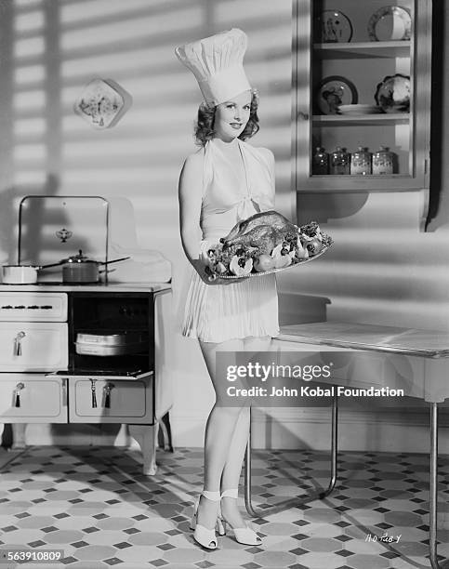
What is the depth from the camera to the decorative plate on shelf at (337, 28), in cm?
394.3
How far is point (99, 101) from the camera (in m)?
4.477
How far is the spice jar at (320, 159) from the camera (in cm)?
396.5
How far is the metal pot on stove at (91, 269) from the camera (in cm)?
418.0
